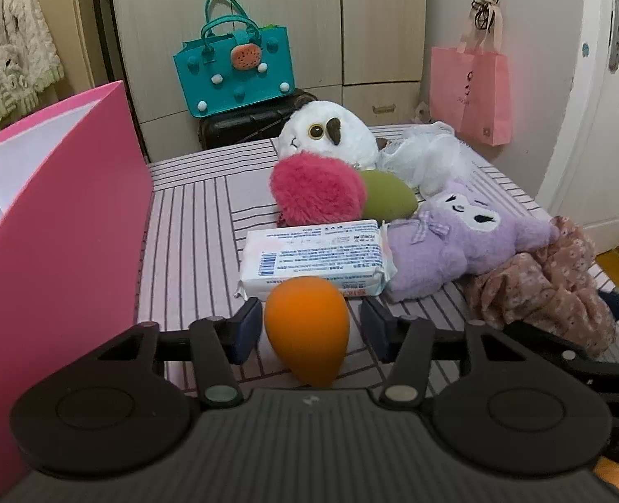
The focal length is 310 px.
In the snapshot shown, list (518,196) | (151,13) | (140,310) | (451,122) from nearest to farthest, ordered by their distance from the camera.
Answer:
(140,310) < (518,196) < (151,13) < (451,122)

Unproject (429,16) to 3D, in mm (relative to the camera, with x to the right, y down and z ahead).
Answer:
(455, -872, 838)

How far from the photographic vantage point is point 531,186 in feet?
2.221

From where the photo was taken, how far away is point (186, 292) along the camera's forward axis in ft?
0.592

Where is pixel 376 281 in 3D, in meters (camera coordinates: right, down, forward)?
(0.035, 0.016, 0.158)

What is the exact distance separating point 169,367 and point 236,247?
0.094 m

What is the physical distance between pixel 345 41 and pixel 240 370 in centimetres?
104.6

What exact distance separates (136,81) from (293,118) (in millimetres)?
831

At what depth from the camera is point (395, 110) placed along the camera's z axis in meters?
1.097

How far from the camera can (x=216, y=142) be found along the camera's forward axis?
29.23 inches

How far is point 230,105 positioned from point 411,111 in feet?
2.497

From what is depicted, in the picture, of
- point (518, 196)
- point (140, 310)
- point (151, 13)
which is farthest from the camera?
point (151, 13)

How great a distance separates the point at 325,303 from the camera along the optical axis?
0.131 m

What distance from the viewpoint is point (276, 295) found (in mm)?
138

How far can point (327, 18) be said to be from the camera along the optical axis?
77.5 centimetres

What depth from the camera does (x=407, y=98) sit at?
3.507 feet

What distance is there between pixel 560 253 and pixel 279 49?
78.4cm

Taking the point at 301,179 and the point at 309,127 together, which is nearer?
the point at 301,179

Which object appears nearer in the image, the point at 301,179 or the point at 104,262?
the point at 104,262

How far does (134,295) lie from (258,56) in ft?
2.289

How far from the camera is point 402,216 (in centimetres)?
20.0

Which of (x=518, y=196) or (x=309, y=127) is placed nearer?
(x=309, y=127)

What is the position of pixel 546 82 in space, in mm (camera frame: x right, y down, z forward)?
(587, -403, 498)
